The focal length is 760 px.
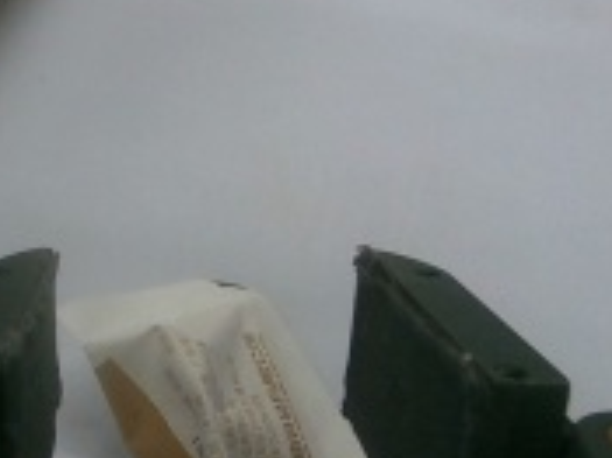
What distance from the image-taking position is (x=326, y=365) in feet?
0.498

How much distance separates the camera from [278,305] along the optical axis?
0.520 feet

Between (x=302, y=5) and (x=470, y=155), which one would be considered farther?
(x=302, y=5)

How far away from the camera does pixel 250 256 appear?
0.166 meters

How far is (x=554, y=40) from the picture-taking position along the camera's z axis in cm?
24.0

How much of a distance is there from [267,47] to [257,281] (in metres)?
0.083

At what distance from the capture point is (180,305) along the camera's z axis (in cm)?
13.0

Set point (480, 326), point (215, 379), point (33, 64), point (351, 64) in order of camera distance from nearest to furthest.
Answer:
point (480, 326) < point (215, 379) < point (33, 64) < point (351, 64)

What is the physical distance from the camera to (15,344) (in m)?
0.073

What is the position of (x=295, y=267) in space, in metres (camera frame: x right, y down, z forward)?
(-0.003, 0.008, 0.166)

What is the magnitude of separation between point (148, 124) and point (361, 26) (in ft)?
0.249

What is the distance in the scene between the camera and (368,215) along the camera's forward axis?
0.180 m

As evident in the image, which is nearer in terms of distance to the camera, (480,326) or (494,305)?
(480,326)

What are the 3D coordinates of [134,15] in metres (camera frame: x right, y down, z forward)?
(-0.050, -0.062, 0.218)

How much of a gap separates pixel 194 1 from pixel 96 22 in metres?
0.031

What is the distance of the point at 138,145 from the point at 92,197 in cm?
2.1

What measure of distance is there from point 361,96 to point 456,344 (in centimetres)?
13.6

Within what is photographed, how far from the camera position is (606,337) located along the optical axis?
0.554ft

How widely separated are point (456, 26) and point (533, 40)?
0.071 ft

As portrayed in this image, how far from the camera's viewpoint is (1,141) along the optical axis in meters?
0.176

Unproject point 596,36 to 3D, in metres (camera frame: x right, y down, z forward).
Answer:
(0.081, -0.055, 0.244)

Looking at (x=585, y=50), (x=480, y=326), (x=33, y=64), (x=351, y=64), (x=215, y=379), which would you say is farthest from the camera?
(x=585, y=50)

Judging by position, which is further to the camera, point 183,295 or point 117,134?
point 117,134
